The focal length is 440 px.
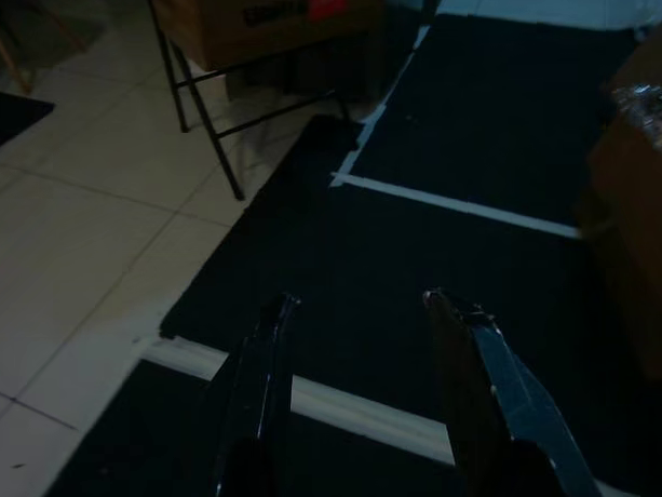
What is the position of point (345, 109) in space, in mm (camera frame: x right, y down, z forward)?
(40, -395, 1266)

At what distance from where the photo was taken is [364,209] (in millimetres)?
1120

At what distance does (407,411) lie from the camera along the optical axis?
30.61 inches

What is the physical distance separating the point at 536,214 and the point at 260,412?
1144 millimetres

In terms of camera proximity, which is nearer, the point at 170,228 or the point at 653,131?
the point at 653,131

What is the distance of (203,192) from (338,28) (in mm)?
547

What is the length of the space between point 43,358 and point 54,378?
6.0cm

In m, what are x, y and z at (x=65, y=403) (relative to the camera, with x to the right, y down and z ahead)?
(-0.501, 0.293, 0.838)

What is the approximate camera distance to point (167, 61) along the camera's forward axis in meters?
1.176

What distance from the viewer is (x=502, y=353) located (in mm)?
75

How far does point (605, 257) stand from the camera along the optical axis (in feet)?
3.051

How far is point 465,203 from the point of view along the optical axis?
111.9cm

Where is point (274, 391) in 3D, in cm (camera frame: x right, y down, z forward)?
(-1.0, 2.5, 7.6)

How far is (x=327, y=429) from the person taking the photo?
767 millimetres

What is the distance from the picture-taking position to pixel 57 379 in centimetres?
86.8

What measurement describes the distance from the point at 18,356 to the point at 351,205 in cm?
79.4

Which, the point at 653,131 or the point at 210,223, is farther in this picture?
the point at 210,223

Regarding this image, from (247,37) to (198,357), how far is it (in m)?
0.628

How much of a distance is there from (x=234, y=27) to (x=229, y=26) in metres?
0.011

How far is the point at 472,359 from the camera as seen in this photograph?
0.252 feet
